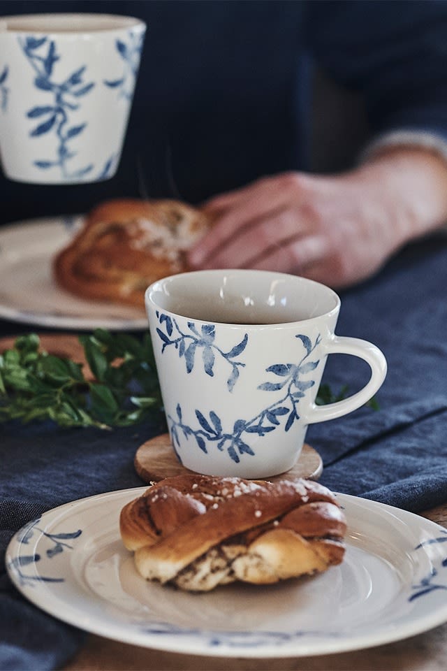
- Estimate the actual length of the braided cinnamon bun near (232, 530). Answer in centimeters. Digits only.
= 9.4
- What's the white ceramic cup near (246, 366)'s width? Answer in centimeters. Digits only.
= 10.2
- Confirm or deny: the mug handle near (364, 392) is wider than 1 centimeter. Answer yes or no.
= Yes
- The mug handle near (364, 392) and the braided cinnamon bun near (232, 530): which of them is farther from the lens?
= mug handle
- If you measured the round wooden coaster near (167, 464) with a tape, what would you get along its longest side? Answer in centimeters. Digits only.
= 9.4
